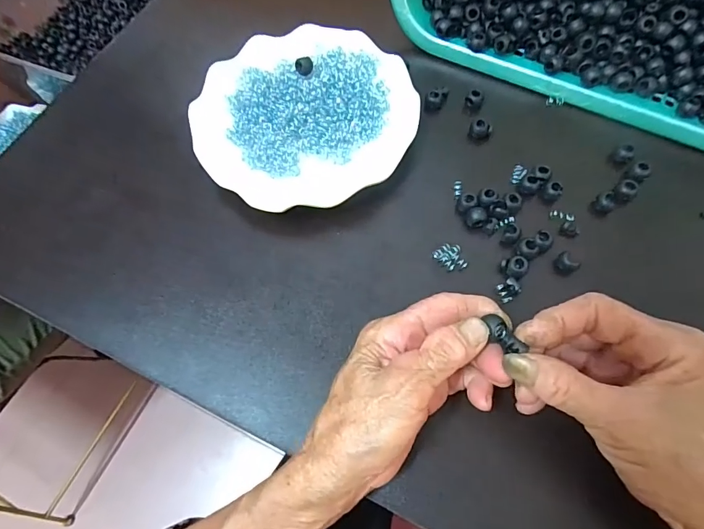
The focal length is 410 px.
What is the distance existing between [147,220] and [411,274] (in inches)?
8.80

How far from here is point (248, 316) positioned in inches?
11.67

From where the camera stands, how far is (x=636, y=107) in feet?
1.122

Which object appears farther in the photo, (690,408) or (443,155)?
(443,155)

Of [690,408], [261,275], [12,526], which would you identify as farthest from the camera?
[12,526]

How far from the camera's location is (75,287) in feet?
0.999

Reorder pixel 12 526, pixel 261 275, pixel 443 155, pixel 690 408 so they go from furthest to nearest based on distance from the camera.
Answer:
pixel 12 526 > pixel 443 155 > pixel 261 275 > pixel 690 408

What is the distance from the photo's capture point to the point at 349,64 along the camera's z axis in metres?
0.363

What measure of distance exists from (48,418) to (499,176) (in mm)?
1214

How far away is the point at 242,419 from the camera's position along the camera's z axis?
0.889 ft

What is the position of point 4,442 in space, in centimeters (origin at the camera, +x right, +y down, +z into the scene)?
(-81.4, 41.7, 95.4)

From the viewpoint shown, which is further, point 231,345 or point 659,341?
point 231,345

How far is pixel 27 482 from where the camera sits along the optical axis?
3.321ft

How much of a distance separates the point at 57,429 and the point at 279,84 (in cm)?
114.5

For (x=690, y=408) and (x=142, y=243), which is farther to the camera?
(x=142, y=243)

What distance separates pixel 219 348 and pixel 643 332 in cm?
25.4

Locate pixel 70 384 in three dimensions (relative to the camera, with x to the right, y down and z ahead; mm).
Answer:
(-720, 307, 1039)

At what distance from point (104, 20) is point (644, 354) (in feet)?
2.585

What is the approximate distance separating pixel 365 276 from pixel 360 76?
0.181 meters

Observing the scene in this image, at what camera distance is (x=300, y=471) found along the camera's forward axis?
8.31 inches

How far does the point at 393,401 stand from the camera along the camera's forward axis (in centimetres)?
20.1

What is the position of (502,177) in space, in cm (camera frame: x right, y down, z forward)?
(12.5, -7.2, 33.7)

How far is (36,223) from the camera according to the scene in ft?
1.058
